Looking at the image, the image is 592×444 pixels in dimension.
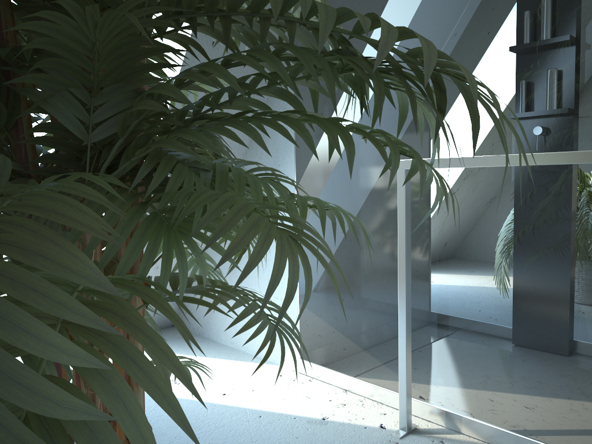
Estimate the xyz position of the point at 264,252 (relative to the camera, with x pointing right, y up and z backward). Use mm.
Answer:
(-22, -22, -366)

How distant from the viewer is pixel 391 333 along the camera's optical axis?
1.79 m

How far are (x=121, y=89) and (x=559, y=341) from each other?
1306 millimetres

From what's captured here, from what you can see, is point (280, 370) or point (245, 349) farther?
point (245, 349)

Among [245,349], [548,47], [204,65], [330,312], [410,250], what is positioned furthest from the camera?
[245,349]

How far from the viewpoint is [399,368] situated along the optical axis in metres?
1.61

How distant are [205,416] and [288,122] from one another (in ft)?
5.00

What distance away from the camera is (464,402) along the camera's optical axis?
160 centimetres

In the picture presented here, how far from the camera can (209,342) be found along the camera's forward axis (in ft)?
8.44

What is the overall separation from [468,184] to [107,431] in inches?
56.5

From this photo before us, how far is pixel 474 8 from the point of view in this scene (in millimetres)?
1479

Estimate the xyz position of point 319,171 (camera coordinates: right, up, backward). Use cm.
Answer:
(9, 19, -197)

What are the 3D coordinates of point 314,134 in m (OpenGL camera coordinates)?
(0.07, 0.34, -1.98)

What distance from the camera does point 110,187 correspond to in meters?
0.39

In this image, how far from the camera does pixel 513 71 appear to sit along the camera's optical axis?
1415 millimetres

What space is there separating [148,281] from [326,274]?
5.21ft

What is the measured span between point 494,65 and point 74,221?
141 cm

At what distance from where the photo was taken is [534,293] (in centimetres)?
142

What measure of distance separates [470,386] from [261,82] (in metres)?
1.37

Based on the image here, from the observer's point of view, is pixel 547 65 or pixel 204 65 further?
pixel 547 65

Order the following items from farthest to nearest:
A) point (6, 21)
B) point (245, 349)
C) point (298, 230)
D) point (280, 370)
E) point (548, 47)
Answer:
point (245, 349)
point (548, 47)
point (280, 370)
point (6, 21)
point (298, 230)

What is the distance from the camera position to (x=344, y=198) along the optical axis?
189 centimetres

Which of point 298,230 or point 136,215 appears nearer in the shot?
point 298,230
